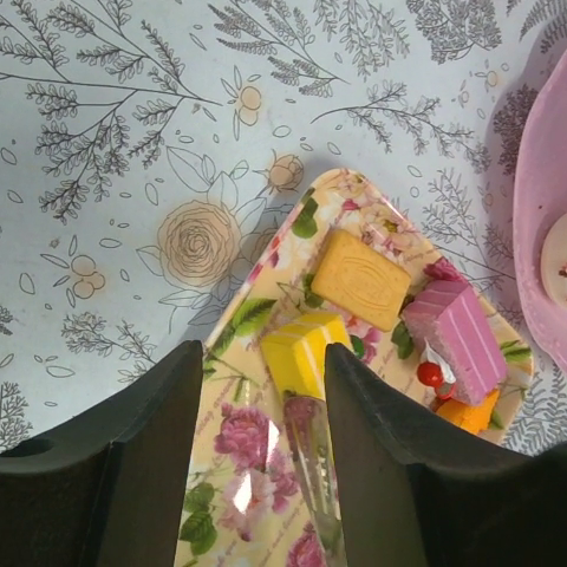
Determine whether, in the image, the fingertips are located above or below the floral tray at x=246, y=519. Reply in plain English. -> In the image, the fingertips are above the floral tray at x=246, y=519.
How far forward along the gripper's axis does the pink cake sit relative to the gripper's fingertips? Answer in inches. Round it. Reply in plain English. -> Roughly 3in ahead of the tips.
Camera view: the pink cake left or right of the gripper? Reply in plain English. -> It's right for the pink cake.
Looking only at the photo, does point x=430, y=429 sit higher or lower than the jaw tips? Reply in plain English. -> In the photo, point x=430, y=429 appears lower than the jaw tips.
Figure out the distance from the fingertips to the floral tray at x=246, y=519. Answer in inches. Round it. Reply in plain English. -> The fingertips are 6in from the floral tray at x=246, y=519.
